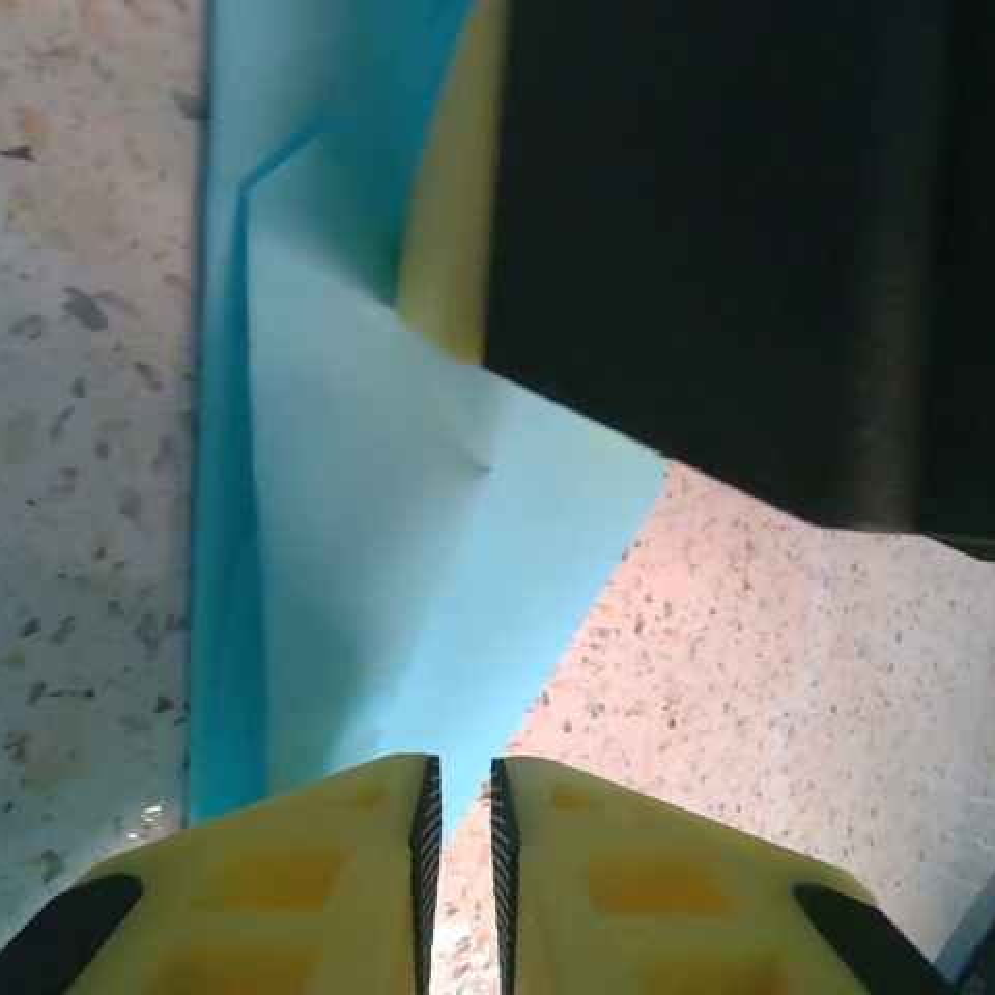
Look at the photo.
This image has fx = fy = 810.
Relative to where the jaws point in the wrist view, the blue paper @ <411, 533> is 1.4 cm up.
The TCP must translate sideways to align with the blue paper @ <411, 533>, by 0.8 cm left.
In the gripper's forward direction, the gap from the tips to the blue paper @ <411, 533> measures 3.5 cm.
